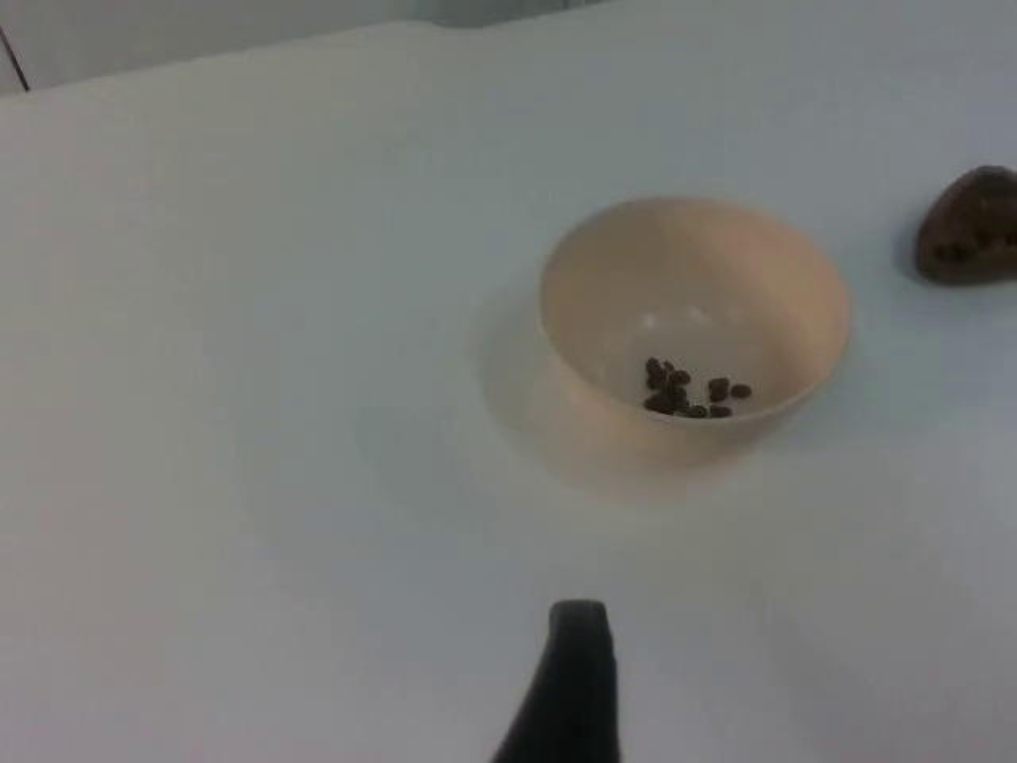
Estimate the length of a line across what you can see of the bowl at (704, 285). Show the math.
Physical span: about 14.3 cm
Edge pixels: (540, 307), (850, 317)
Span in pixels = sqrt((850 - 540)^2 + (317 - 307)^2) = 310 px
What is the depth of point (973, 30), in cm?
71.2
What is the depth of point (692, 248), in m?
0.51
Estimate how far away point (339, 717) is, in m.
0.40
